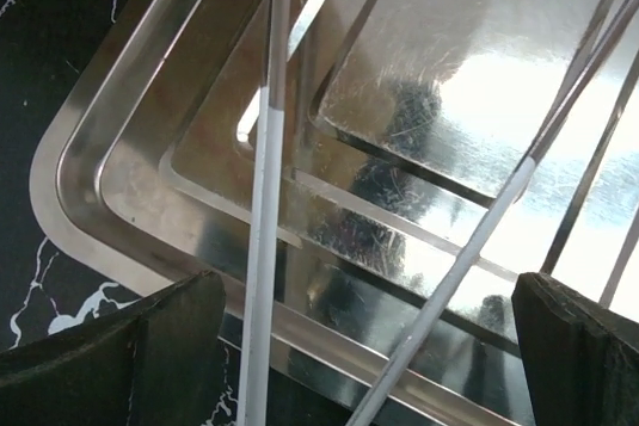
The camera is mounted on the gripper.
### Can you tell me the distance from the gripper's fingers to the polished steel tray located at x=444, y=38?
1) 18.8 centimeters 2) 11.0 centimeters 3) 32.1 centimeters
2)

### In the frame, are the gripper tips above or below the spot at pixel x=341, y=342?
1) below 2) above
2)

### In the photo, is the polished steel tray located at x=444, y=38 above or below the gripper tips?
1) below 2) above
2)

